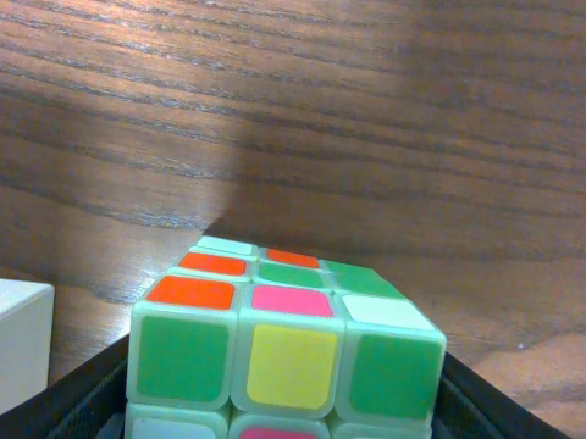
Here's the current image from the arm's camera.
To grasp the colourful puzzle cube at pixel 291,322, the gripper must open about 0.018 m.
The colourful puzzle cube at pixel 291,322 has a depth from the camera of 0.068 m.
